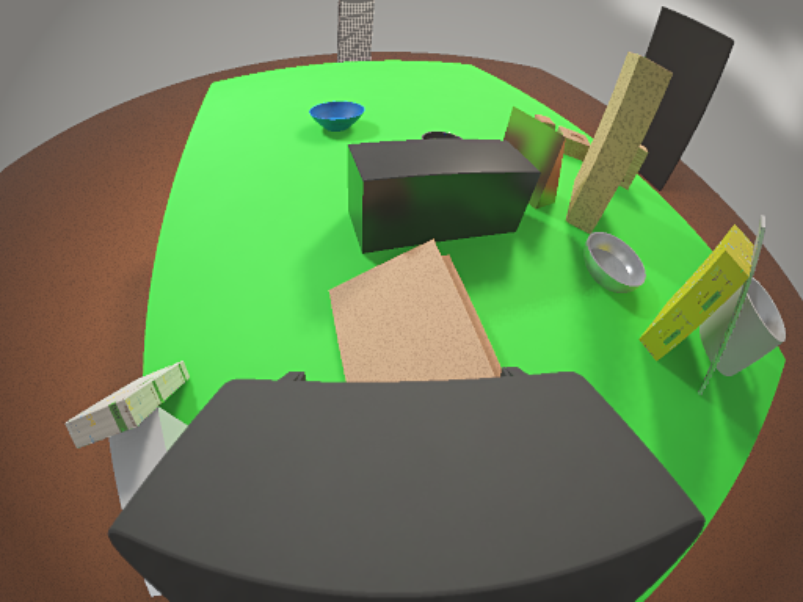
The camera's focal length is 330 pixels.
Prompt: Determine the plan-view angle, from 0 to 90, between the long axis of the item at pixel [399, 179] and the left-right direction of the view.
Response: 18°

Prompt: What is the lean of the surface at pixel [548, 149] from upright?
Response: 0°

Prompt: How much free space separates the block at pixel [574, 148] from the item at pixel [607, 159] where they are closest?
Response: 10 cm

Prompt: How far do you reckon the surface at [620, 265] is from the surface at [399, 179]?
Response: 29 cm

